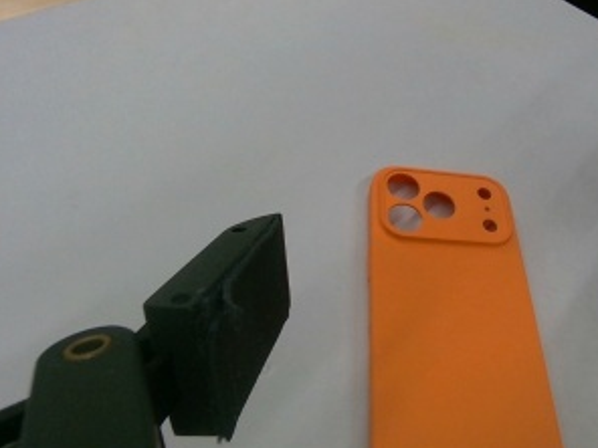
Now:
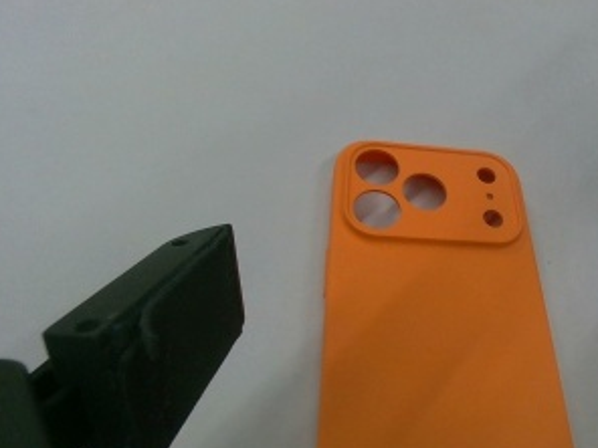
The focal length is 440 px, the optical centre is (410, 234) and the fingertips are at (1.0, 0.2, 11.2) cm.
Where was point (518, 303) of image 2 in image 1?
[509, 288]
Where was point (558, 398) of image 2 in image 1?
[539, 360]
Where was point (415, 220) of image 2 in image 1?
[433, 226]
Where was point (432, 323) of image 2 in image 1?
[448, 301]
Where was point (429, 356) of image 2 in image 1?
[446, 325]
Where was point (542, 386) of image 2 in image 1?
[527, 350]
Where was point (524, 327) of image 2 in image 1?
[514, 306]
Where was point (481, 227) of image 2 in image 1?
[481, 231]
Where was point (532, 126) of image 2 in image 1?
[518, 155]
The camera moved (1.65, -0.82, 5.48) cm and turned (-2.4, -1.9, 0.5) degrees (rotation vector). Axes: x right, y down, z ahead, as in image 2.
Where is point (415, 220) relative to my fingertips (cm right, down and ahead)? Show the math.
Same point in image 1: (433, 226)
Lens distortion: small
Corrected for the turn = (433, 226) rotated by (2.4, 1.9, -0.5) degrees = (448, 207)
Parallax in x = 448 − 415 = 33 px
Pixels from centre = 448 − 410 = 38 px
Depth = (focal length × move right − pixels from centre × move ahead) ÷ parallax = (440 × 1.65 − 38 × 5.48) ÷ 33 = (726 − 208.24) ÷ 33 = 517.76 ÷ 33 = 15.7 cm
Right of the camera = (x − centre x) × depth ÷ focal length = (415 − 410) × 15.7 ÷ 440 = 0.2 cm
Down from the camera = (y − centre y) × depth ÷ focal length = (220 − 234) × 15.7 ÷ 440 = -0.5 cm
From the fingertips = (right, down, depth) − fingertips = (0.2, -0.5, 15.7) − (1.0, 0.2, 11.2) = (-0.8, -0.7, 4.5) cm
Would the fingertips close on that exact spot? no
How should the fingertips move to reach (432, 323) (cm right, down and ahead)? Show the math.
Same point in image 1: (448, 301)
Lens distortion: small
Corrected for the turn = (448, 301) rotated by (2.4, 1.9, -0.5) degrees = (463, 282)
Parallax in y = 282 − 323 = -41 px
Pixels from centre = 282 − 234 = 48 px
Depth = (focal length × move down − pixels from centre × move ahead) ÷ parallax = (440 × (-0.82) − 48 × 5.48) ÷ (-41) = (-360.8 − 263.04) ÷ (-41) = -623.84 ÷ (-41) = 15.2 cm
Right of the camera = (x − centre x) × depth ÷ focal length = (432 − 410) × 15.2 ÷ 440 = 0.8 cm
Down from the camera = (y − centre y) × depth ÷ focal length = (323 − 234) × 15.2 ÷ 440 = 3.1 cm
From the fingertips = (right, down, depth) − fingertips = (0.8, 3.1, 15.2) − (1.0, 0.2, 11.2) = (-0.2, 2.9, 4.0) cm
Would the fingertips close on that exact spot? no
